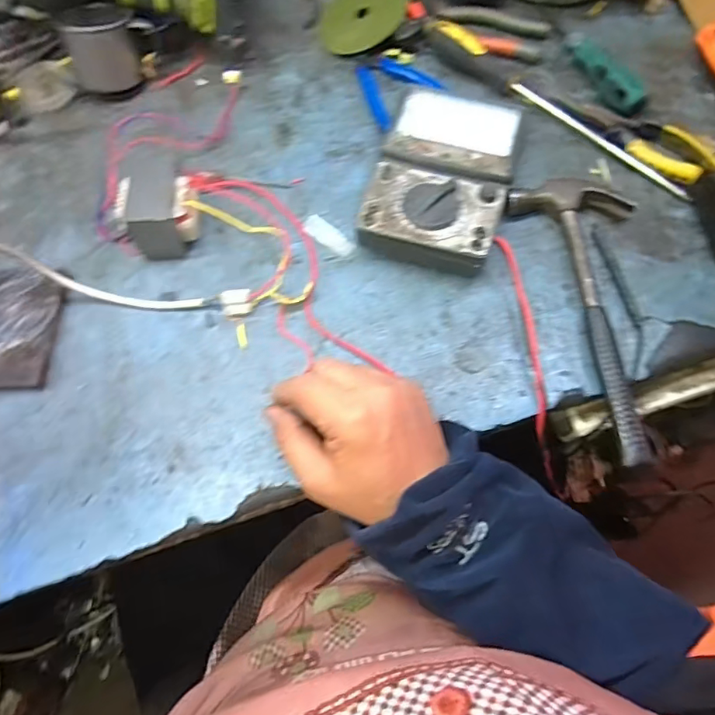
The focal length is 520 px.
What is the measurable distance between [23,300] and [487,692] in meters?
0.434

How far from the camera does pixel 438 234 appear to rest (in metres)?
0.406

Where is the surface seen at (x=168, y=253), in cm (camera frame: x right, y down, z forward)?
(-16.3, -9.0, 44.9)

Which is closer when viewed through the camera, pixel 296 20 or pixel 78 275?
pixel 78 275

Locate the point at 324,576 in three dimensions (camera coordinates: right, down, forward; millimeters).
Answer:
(-31, 205, 493)

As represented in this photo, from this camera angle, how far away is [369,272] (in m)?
0.446

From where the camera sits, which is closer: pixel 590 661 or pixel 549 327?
pixel 590 661

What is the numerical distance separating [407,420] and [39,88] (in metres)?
0.501

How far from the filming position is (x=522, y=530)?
1.079 feet

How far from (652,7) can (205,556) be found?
827 mm

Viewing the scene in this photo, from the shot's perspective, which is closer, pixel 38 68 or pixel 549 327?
pixel 549 327

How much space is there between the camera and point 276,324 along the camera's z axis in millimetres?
425

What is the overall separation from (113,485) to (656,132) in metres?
0.556

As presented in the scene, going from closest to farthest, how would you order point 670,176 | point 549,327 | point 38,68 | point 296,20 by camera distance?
point 549,327 → point 670,176 → point 38,68 → point 296,20

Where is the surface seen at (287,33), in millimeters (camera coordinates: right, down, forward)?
(-77, -358, 566)

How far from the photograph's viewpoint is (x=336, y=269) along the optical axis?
17.59 inches

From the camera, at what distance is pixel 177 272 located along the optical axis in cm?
45.2

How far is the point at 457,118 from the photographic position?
17.93 inches

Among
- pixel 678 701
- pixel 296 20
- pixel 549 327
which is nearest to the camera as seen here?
pixel 678 701

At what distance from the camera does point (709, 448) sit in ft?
3.637

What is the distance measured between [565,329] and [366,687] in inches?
11.69

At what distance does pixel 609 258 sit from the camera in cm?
43.8

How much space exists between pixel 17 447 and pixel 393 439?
29.0cm
